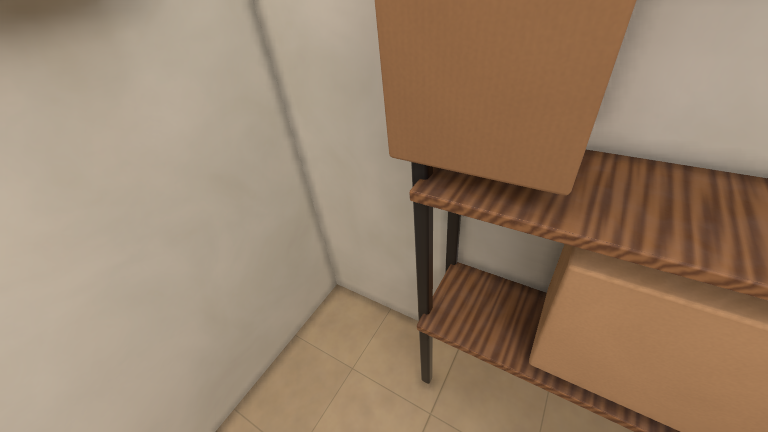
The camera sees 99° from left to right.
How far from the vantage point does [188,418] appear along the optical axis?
1.027 m

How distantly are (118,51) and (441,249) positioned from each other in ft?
2.998

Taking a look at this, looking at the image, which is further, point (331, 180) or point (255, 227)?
point (331, 180)

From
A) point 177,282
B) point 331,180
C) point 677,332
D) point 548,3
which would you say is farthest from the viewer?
point 331,180

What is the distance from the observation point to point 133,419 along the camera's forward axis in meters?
0.868

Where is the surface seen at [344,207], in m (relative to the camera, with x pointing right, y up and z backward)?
(-0.142, 0.031, -1.177)

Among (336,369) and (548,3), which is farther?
(336,369)

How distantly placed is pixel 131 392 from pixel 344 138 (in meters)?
0.876

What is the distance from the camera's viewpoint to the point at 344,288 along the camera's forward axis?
1568mm

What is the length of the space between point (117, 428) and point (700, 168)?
1.404 m

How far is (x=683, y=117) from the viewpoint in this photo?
537 millimetres

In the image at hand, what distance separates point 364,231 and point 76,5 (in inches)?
35.09

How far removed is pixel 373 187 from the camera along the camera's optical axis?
40.62 inches

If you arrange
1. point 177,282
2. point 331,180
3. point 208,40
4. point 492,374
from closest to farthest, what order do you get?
point 208,40 → point 177,282 → point 331,180 → point 492,374

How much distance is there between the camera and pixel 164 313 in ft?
2.831

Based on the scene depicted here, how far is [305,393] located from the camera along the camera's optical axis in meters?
1.217

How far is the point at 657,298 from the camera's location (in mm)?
490

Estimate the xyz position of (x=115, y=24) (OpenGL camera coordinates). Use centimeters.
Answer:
(-50.9, 36.3, -62.0)

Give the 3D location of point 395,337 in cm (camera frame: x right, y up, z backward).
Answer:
(4.8, -50.2, -135.3)

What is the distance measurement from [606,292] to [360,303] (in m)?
1.107

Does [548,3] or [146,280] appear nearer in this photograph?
[548,3]

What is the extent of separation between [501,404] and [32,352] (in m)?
1.258

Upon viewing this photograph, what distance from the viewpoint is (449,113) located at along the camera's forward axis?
1.584ft
